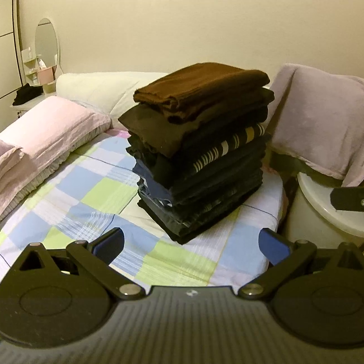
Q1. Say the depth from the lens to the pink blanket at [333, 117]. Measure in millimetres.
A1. 522 millimetres.

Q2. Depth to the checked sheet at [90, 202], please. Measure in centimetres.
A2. 68.9 centimetres.

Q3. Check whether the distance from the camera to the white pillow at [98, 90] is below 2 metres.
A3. Yes.

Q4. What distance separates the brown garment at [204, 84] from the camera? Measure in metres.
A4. 0.358 metres.

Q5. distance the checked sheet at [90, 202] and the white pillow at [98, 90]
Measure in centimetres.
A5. 67.8 centimetres.

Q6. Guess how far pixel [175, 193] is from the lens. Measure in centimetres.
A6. 44.3 centimetres.

